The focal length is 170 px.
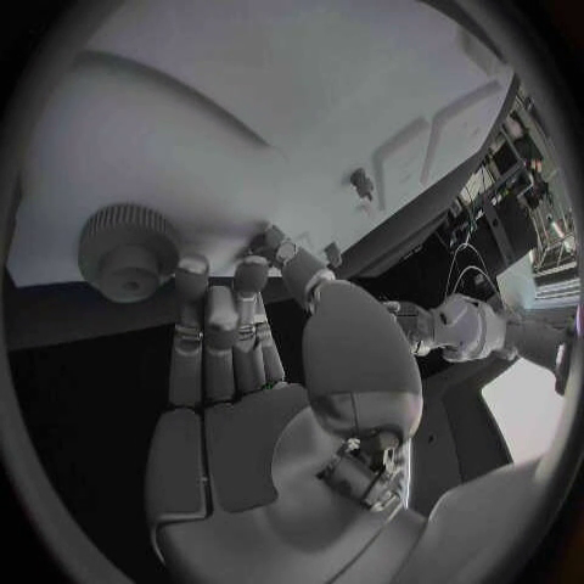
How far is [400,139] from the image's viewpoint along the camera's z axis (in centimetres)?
8.4

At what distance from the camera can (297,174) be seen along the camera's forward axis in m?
0.092

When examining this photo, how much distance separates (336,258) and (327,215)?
75 millimetres

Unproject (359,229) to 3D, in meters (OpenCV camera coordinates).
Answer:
(0.105, -0.071, 0.219)

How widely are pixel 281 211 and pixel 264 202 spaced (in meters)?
0.019

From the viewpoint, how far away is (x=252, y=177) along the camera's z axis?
3.15 inches

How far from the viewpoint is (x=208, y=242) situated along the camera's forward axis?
0.107 m

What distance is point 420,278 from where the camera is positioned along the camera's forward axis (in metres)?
1.880

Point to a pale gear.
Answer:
[127,250]

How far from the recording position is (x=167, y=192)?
0.198 ft

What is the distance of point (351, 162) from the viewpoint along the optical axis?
0.321 feet

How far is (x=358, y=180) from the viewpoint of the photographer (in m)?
0.109

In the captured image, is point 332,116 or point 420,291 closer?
point 332,116

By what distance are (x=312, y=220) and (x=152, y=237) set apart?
0.126 meters

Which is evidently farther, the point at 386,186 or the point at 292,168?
the point at 386,186

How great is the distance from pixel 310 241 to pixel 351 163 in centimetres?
8.2

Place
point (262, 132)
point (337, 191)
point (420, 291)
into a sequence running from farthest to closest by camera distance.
1. point (420, 291)
2. point (337, 191)
3. point (262, 132)

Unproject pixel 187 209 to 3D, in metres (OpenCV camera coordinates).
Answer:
(-0.054, -0.035, 0.076)
